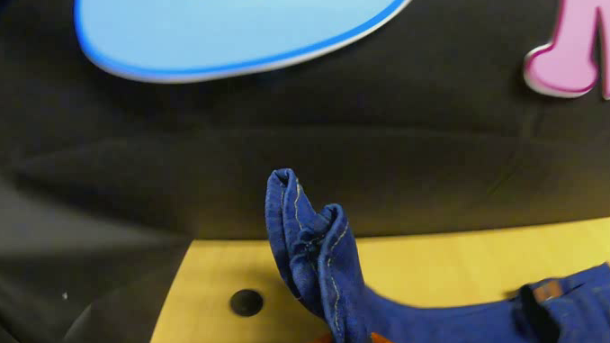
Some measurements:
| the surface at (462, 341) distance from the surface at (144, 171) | 45 centimeters |
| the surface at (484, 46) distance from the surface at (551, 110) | 12 centimeters |
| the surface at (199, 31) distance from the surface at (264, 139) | 13 centimeters |
